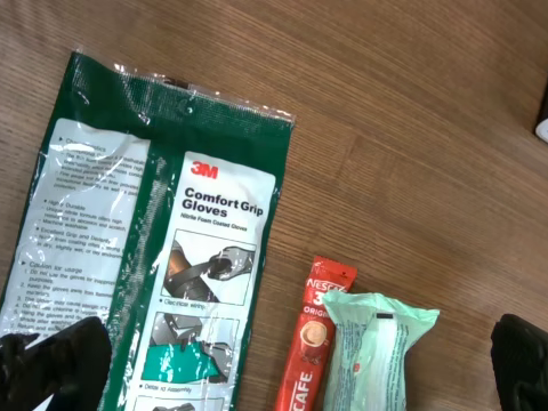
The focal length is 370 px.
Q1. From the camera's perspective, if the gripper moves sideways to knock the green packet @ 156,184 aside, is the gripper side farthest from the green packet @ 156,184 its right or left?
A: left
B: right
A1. B

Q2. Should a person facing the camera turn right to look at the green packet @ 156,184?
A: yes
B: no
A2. A

